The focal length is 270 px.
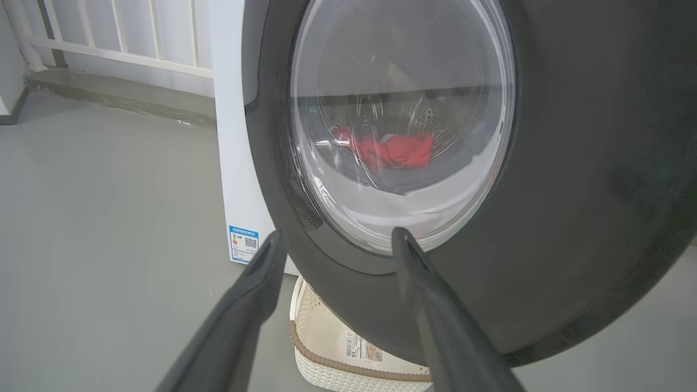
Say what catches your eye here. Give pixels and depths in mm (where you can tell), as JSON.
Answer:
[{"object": "door glass", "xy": [403, 109]}, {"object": "clothes", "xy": [398, 149]}, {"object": "blue label", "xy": [243, 244], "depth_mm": 557}]

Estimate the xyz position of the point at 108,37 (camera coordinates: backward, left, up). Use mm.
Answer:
(-969, 938, 670)

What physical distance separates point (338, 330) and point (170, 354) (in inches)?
12.32

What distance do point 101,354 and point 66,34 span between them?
1.283 meters

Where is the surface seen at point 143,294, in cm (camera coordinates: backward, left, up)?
(-50.2, 40.1, -16.8)

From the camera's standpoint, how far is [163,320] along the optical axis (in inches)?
18.79

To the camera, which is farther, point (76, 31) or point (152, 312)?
point (76, 31)

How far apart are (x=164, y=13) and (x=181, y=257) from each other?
0.936 metres

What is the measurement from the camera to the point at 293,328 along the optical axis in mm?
491

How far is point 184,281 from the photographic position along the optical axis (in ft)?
1.799

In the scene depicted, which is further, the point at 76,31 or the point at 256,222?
the point at 76,31

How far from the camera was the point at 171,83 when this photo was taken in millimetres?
1099

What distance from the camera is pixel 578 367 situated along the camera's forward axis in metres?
0.667

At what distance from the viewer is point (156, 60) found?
1.013 metres

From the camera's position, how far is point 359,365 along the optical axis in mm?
521

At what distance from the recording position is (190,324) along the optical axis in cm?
48.5

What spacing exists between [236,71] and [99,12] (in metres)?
1.074
